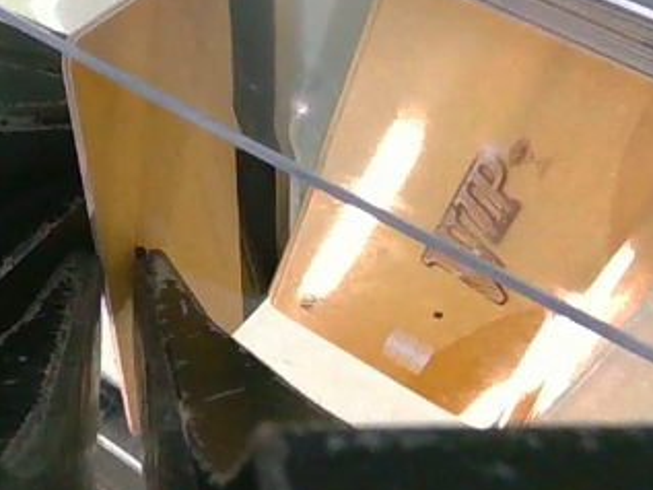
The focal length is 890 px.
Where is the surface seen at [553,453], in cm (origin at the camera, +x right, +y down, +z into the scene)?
(0.8, 0.8, 3.8)

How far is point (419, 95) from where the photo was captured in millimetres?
143

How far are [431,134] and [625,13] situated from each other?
3.2 cm

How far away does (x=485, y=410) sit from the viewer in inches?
7.36

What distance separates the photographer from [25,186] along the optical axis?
136mm

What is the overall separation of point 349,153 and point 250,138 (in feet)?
0.06

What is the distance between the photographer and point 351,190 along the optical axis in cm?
16.0

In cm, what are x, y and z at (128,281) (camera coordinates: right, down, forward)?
(-3.0, 0.6, 13.4)

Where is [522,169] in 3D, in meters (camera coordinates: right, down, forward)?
(0.029, -0.012, 0.144)

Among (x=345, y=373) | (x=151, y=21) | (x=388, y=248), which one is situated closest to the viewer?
(x=151, y=21)

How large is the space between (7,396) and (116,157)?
50 mm

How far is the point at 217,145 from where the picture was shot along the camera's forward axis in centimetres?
14.3

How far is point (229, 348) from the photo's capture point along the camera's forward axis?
0.328 ft

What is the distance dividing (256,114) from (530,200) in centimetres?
4.5

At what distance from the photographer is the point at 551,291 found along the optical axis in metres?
0.16

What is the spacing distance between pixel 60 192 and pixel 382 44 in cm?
5.6

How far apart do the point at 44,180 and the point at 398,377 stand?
0.09 meters

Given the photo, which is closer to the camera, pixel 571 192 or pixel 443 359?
pixel 571 192

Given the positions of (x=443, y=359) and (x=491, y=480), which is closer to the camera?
(x=491, y=480)

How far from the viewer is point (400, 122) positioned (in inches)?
5.81

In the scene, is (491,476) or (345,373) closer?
(491,476)

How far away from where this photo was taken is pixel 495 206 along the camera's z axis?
0.495 ft

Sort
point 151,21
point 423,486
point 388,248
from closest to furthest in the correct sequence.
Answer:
point 423,486 < point 151,21 < point 388,248
